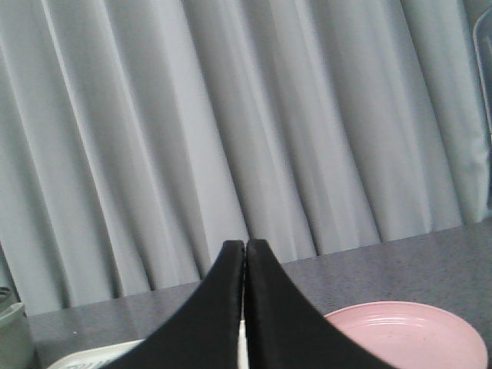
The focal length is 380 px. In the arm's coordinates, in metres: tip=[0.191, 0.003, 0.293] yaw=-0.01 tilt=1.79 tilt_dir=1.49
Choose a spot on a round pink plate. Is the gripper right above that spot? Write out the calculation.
Round pink plate: pixel (412, 334)
Going straight down, the gripper lands: below the image
Error right in the image ≈ 0.133 m
Error up in the image ≈ 0.277 m
Image right, in the arm's axes = (cos(yaw), sin(yaw)) = (cos(-0.01), sin(-0.01)) = (1.000, -0.010)
Image up, in the arm's axes = (-sin(yaw), cos(yaw)) = (0.010, 1.000)
Move = error right × image right + error up × image up = 0.133 × (1.000, -0.010) + 0.277 × (0.010, 1.000) = (0.136, 0.276) m
New position = tip + move = (0.191, 0.003) + (0.136, 0.276) = (0.327, 0.279) m
Distance to move = √(0.136² + 0.276²) = 0.308 m
Lined up (within 0.02 m)? 0.308 ≥ 0.02, so no
